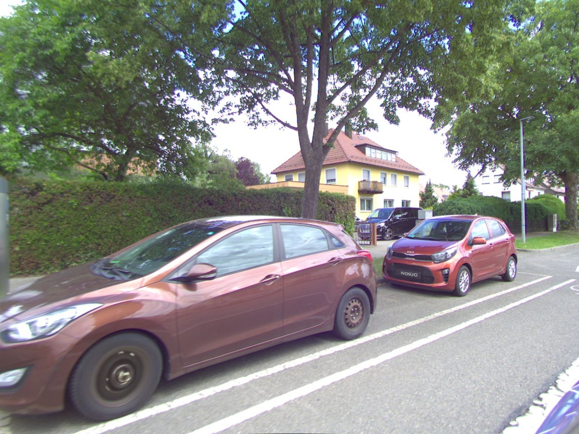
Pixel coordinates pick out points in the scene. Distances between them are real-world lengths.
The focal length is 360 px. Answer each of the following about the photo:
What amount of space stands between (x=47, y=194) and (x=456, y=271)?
833 cm

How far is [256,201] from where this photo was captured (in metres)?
11.1

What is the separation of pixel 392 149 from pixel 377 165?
6.23 m

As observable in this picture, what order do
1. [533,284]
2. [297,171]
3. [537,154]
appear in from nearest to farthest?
[533,284], [537,154], [297,171]

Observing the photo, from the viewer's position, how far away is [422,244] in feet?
22.9

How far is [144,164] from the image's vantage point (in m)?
11.3

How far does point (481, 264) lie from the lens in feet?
23.2

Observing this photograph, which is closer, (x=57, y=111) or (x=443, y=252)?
(x=443, y=252)

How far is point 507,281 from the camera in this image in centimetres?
803

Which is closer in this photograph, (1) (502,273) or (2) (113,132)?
(1) (502,273)

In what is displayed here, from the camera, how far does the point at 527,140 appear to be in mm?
20181

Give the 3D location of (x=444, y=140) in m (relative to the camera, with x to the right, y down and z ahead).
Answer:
(10.85, -5.13, 24.97)

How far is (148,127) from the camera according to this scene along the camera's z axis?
973cm

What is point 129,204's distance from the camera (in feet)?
28.5

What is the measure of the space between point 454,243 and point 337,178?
96.7ft

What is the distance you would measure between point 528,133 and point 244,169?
30518mm

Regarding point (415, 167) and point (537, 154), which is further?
point (415, 167)

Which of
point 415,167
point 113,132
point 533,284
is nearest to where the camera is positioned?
point 533,284

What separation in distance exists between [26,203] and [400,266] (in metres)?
7.67

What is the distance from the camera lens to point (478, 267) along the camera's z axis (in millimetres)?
7047

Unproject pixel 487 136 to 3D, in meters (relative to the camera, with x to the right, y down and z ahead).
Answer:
(12.42, -4.84, 22.36)

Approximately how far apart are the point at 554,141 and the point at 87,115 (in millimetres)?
21246

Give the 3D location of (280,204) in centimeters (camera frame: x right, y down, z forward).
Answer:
(-28, -39, 1167)
